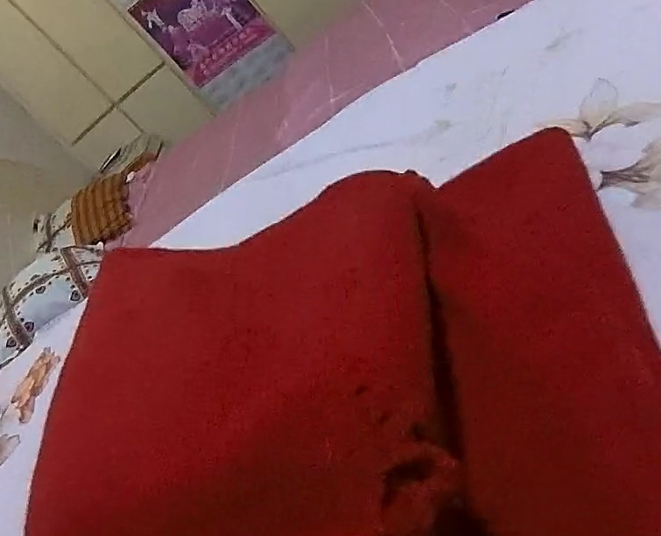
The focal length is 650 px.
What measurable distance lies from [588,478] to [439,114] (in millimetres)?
284

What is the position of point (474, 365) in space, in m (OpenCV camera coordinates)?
(0.039, 0.026, 0.172)

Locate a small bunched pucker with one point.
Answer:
[418,502]

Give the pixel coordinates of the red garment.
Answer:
[294,379]

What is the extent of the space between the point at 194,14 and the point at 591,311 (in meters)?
2.53

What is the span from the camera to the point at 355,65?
4.457ft

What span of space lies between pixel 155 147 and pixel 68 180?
0.38 meters

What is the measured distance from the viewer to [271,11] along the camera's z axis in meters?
2.43

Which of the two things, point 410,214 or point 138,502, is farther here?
point 410,214

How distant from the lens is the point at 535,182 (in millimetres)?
240

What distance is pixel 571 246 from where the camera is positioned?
0.20 meters

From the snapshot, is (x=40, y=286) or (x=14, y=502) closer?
(x=14, y=502)

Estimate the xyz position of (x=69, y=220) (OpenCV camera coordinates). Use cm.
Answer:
(-80.0, -17.4, 191.2)

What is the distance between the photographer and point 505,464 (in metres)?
0.15

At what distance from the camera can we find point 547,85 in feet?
1.09

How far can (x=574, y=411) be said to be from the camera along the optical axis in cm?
14.5

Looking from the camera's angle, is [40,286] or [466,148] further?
[40,286]

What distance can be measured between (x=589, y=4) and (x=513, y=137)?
0.491ft

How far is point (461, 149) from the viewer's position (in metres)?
0.33
